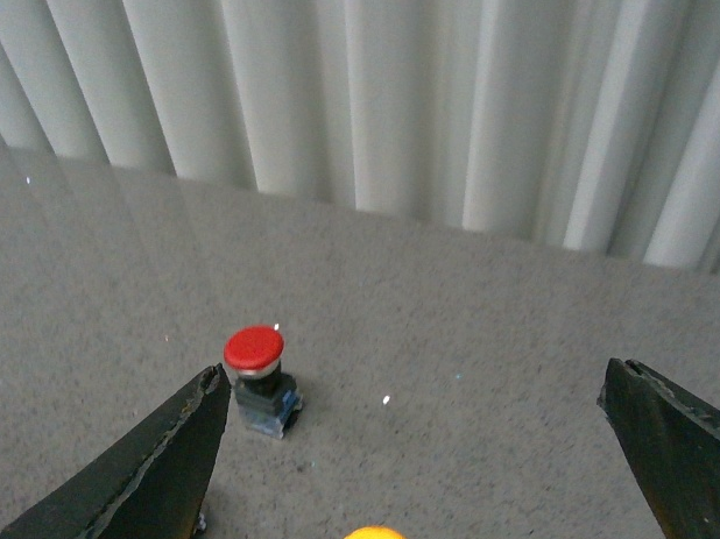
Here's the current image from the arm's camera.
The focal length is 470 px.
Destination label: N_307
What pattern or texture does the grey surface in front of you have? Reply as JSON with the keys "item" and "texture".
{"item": "grey surface", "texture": "speckled"}
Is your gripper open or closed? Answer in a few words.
It is open.
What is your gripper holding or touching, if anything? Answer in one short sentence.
My gripper isn't holding anything.
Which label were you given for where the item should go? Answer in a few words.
N_307
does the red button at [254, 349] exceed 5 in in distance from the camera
yes
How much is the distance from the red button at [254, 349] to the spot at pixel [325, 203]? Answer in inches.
around 16.5 in
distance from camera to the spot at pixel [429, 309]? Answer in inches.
around 17.3 in
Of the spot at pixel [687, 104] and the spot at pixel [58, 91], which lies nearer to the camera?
the spot at pixel [687, 104]
